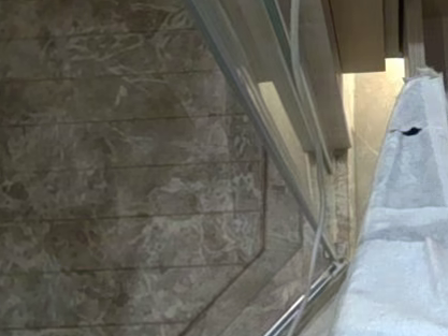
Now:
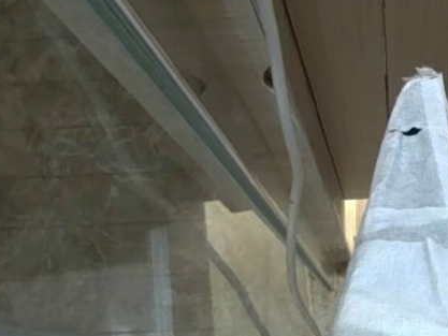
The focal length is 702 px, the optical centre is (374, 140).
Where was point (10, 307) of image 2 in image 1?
[26, 195]
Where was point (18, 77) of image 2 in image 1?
out of view
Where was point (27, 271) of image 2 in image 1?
[42, 162]
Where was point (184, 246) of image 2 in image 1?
[188, 139]
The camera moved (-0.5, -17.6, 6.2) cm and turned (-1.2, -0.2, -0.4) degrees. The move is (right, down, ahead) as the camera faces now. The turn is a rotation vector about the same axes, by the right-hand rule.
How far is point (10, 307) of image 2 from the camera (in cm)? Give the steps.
In image 1: (26, 195)
Lens distortion: small
With the camera's turn undone = (26, 195) rotated by (1.2, 0.2, 0.4) degrees = (29, 178)
Disparity in y = 178 - 307 = -129 px
Pixels from centre = 178 - 140 = 38 px
Depth = (focal length * move down - pixels from centre * move ahead) / disparity = (702 * (-17.6) - 38 * 6.2) / (-129) = (-12355.2 - 235.6) / (-129) = -12590.8 / (-129) = 97.6 cm
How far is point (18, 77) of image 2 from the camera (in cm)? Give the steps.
In image 1: out of view, so can't triangulate
Estimated depth: about 108.7 cm
